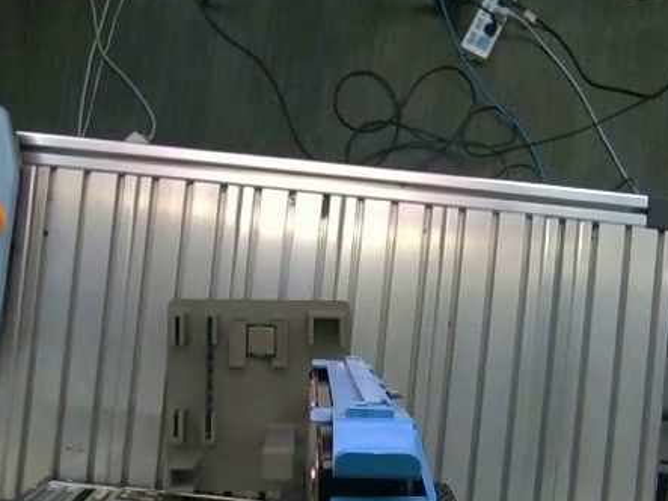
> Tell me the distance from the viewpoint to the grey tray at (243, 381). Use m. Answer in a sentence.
Looking through the camera, the grey tray at (243, 381) is about 0.673 meters away.
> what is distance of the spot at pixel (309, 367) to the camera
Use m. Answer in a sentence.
From the viewpoint of this photo, the spot at pixel (309, 367) is 0.681 meters away.
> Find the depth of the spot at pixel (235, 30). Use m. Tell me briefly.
The depth of the spot at pixel (235, 30) is 1.579 meters.
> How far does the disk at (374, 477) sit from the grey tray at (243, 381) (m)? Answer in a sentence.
The direct distance between the grey tray at (243, 381) and the disk at (374, 477) works out to 0.575 meters.
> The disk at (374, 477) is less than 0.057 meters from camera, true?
No
